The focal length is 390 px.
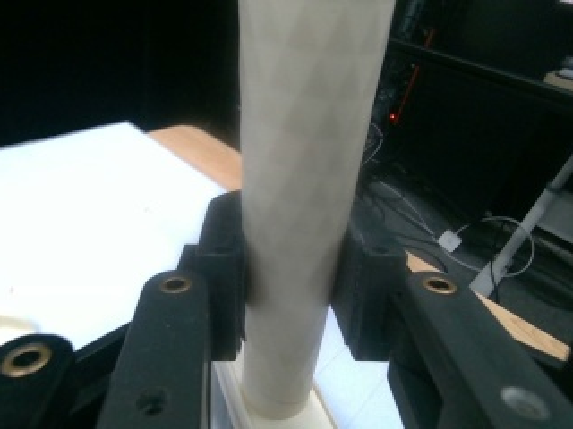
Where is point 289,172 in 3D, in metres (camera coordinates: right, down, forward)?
(0.000, -0.008, 0.070)

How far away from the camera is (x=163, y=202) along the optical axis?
1.144ft

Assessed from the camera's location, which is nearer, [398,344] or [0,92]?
[398,344]

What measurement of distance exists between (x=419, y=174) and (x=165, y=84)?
3.829 feet

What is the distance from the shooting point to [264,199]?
0.247 ft

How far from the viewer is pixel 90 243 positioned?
0.938 ft

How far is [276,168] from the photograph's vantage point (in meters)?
0.070

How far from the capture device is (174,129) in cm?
51.7

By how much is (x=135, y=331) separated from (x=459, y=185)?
1.740 meters

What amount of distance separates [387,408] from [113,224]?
0.788ft

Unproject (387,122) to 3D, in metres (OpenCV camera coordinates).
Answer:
(0.453, -0.417, 1.800)

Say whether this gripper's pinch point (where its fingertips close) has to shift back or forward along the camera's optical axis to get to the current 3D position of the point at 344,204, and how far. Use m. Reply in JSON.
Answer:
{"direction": "back", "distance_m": 0.034}

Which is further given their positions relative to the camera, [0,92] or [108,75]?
[108,75]

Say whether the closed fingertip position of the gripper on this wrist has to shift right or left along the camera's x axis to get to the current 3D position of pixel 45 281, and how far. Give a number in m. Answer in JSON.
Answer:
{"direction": "left", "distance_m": 0.162}

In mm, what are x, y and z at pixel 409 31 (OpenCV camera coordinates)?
(514, -775, 1683)

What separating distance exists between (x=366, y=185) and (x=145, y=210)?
1.588 m

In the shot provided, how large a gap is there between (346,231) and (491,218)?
162.7cm

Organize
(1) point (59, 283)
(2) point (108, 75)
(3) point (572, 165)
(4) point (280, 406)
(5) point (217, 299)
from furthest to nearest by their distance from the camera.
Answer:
(3) point (572, 165) → (2) point (108, 75) → (1) point (59, 283) → (4) point (280, 406) → (5) point (217, 299)

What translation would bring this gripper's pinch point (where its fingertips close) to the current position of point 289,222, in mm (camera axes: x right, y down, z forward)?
(1, -5, -37)

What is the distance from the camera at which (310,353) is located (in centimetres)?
10.7

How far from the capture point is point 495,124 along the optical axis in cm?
145.8

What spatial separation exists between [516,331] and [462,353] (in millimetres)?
331

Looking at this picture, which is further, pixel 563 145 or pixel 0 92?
pixel 563 145

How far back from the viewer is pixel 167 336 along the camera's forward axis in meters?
0.057

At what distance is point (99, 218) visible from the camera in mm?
312

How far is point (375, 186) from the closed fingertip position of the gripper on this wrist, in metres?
1.831

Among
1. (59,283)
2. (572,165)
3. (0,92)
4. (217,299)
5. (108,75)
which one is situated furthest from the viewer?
(572,165)
